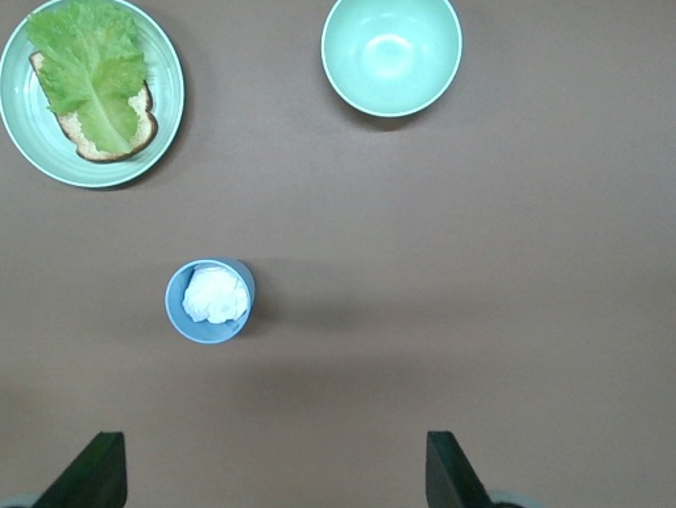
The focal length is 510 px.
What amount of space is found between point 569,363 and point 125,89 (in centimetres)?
56.3

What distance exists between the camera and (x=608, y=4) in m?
0.537

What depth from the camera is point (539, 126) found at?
54.9cm

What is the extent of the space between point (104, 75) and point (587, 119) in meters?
0.505

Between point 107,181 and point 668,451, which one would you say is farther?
point 668,451

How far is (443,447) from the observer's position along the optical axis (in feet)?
0.454

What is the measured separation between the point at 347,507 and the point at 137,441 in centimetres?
25.4

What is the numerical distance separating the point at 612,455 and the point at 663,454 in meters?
0.056

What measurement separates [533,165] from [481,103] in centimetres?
8.6

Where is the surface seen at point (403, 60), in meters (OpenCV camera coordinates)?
(0.068, -0.201, 0.532)

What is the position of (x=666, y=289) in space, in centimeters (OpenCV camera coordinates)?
(35.5, 3.8, 57.0)

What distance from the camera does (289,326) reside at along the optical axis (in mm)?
567

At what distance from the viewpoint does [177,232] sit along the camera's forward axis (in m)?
0.554

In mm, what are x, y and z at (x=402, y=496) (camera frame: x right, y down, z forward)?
(73, 278, 590)

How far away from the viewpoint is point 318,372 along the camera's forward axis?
57.4 cm

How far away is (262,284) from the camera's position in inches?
22.13

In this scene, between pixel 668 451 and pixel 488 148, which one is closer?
pixel 488 148

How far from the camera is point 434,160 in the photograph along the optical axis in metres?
0.551

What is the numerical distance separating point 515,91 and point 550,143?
0.066m

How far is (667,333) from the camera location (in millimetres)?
575
